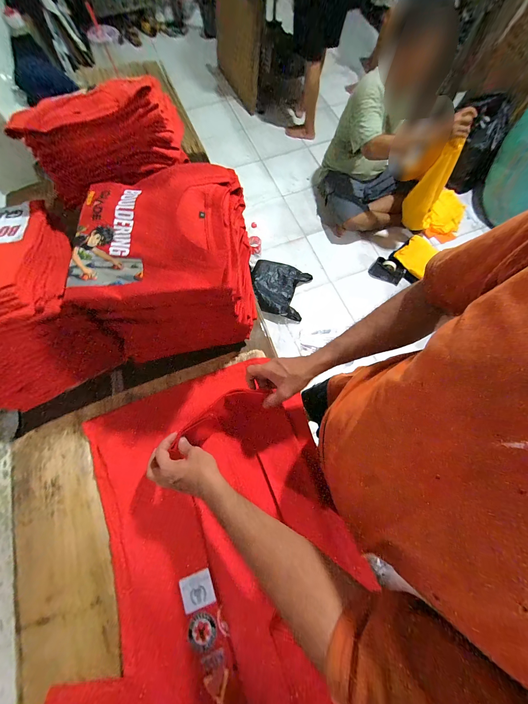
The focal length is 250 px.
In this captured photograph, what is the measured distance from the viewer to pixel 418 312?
0.384m

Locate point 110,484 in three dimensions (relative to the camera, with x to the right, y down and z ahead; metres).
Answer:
(-0.322, 0.277, 0.517)

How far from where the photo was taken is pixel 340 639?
0.749 ft

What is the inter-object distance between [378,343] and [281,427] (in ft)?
0.890

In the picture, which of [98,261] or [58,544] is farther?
[58,544]

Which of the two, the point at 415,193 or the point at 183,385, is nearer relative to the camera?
the point at 183,385

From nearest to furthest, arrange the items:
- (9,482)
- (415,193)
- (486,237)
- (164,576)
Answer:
(486,237), (164,576), (9,482), (415,193)

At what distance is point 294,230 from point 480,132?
1359 millimetres

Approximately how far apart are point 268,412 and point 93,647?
503mm

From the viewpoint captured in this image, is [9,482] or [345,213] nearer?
[9,482]

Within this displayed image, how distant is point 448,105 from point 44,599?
10.713 ft

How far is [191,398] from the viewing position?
0.577m

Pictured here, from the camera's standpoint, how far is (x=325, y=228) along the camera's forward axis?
1704 mm

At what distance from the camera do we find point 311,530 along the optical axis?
449 millimetres

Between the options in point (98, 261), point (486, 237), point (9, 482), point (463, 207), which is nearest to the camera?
point (486, 237)

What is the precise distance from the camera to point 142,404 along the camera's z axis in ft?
1.852

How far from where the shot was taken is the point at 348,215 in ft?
5.543

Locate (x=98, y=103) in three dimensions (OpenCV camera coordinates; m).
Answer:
(-0.287, -0.431, 0.427)

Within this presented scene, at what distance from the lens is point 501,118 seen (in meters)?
1.607

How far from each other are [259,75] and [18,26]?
1.479 m

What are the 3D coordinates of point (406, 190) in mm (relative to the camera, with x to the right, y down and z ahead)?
(959, -1087, 1661)

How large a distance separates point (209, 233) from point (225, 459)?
1.420ft

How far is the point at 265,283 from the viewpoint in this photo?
1504 millimetres
